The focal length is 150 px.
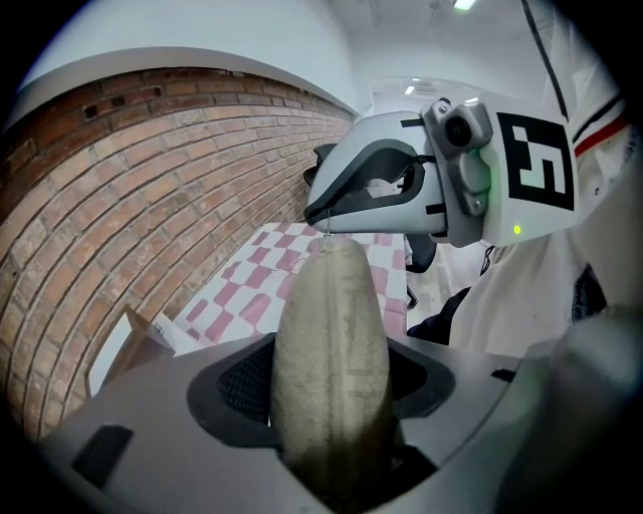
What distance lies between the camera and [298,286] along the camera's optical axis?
10.8 cm

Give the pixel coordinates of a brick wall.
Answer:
(151, 181)

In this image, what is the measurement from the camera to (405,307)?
12.13 inches

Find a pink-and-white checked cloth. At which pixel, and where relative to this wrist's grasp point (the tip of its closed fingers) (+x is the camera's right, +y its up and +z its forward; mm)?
(251,281), offset (-215, -10, 324)

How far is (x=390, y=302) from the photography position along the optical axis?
0.317 meters

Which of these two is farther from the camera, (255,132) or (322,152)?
(322,152)

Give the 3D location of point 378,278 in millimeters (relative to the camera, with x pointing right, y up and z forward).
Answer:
(145, -45, 367)

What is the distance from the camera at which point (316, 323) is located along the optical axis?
0.087m

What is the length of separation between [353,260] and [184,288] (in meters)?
0.534

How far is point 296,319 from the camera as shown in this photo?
0.093 m

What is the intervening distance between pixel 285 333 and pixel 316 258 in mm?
59

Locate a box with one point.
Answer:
[140,337]

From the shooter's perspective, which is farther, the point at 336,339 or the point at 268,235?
the point at 268,235

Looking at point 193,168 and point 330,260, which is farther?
point 193,168

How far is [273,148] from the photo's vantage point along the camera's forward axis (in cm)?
65.5

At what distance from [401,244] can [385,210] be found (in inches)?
15.80

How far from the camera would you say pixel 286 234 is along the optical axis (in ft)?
1.948

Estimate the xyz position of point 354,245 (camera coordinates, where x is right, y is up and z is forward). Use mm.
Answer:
(27, 12, 120)

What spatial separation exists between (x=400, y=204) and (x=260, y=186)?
2.316 feet

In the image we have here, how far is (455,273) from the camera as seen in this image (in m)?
1.076
